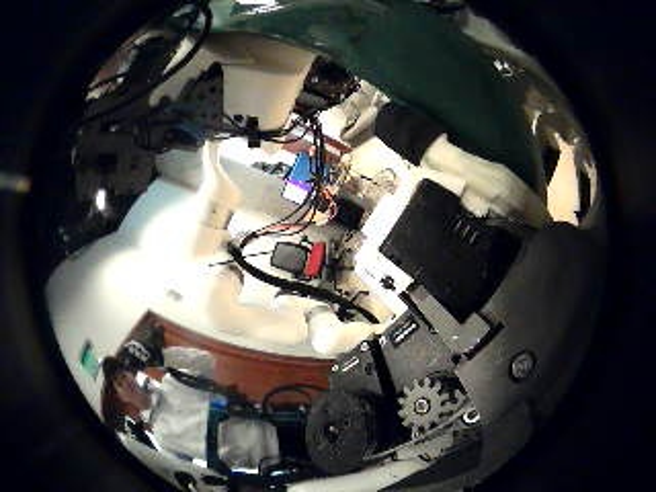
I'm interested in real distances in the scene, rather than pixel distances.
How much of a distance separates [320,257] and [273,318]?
62.47 inches

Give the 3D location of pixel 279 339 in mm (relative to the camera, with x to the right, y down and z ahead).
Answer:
(-96, 215, 302)

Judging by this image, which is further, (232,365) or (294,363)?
(294,363)

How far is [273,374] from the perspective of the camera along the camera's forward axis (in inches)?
41.41

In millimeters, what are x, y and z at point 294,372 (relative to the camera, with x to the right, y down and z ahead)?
(-266, 1187, 1142)

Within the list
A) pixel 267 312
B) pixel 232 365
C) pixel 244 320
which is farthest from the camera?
pixel 232 365

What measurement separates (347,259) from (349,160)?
137.0 cm

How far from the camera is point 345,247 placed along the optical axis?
2444 mm

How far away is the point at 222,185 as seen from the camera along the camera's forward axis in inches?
9.66

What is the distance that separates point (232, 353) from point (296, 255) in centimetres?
154.1

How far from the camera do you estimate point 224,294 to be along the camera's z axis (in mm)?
253

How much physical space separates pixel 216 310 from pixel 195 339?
1.379 metres

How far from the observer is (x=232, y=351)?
103.9 cm

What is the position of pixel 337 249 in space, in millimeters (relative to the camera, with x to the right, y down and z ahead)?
(242, 114, 2680)

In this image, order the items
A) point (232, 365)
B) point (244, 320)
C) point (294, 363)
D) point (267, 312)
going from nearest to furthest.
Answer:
point (244, 320), point (267, 312), point (232, 365), point (294, 363)

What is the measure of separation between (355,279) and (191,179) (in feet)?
9.910

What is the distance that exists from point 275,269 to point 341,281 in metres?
0.970

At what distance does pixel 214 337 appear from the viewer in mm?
1089

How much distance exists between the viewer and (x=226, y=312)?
23.7 cm

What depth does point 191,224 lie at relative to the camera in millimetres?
242

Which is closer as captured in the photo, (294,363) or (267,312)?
(267,312)

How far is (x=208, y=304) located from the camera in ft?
0.731
